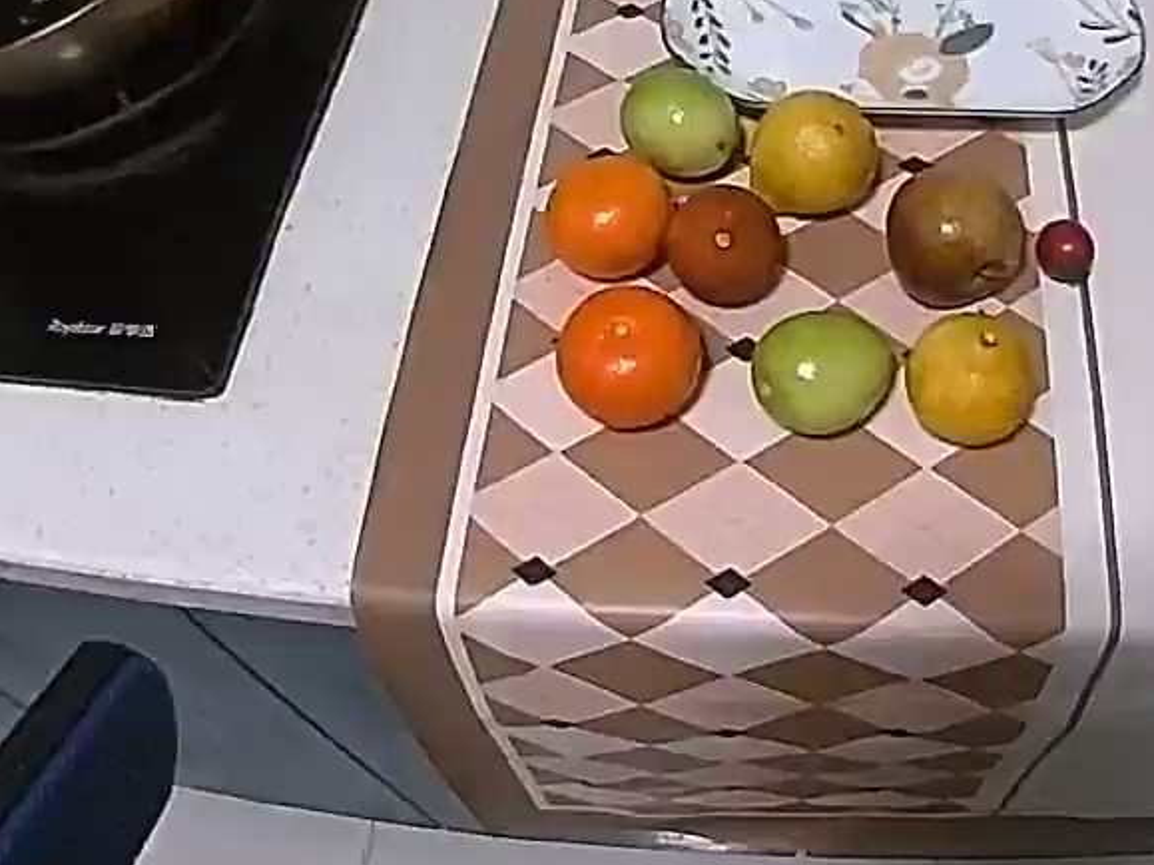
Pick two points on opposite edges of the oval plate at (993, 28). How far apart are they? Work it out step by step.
Physical size ≈ 28.3 cm
Edges: (660, 13), (1142, 29)
Size in the image = √((1142 − 660)² + (29 − 13)²) = 482 px
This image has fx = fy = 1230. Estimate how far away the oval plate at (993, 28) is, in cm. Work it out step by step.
Distance from the camera = focal length × physical size ÷ size in the image = 1230 × 28.3 ÷ 482 = 72.2 cm
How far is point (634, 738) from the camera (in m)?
0.592
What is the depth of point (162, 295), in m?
0.621
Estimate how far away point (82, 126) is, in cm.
62.6
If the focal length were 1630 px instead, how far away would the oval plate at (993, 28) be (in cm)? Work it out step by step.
Distance from the camera = focal length × physical size ÷ size in the image = 1630 × 28.3 ÷ 482 = 95.7 cm
